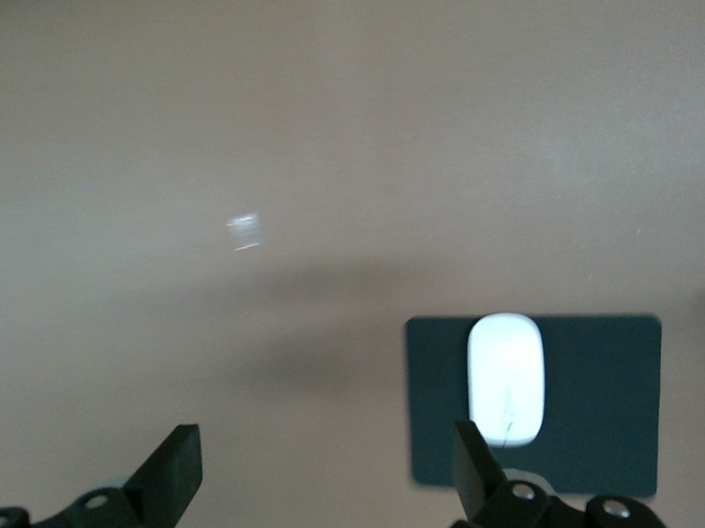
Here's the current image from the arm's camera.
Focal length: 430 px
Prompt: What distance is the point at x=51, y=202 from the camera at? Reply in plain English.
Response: Somewhere near 42.1 centimeters.

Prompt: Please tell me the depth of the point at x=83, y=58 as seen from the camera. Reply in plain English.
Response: About 39.6 centimeters.

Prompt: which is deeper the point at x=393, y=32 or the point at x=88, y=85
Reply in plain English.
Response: The point at x=88, y=85 is the more distant one.

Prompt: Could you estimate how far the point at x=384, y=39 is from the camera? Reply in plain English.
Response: Depth: 34.7 centimeters.

